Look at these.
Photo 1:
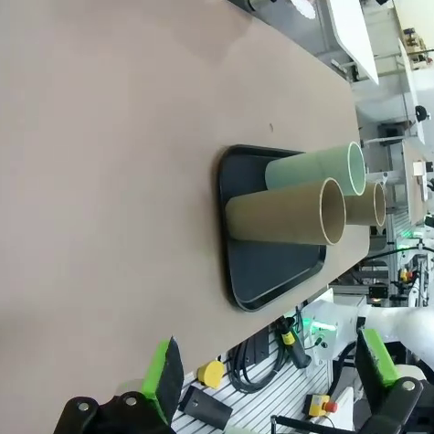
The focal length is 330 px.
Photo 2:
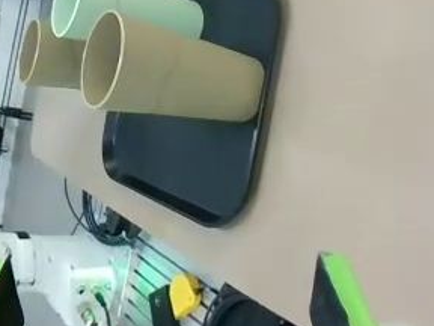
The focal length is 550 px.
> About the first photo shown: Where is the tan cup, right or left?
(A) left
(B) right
(B)
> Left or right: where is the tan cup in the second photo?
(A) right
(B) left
(B)
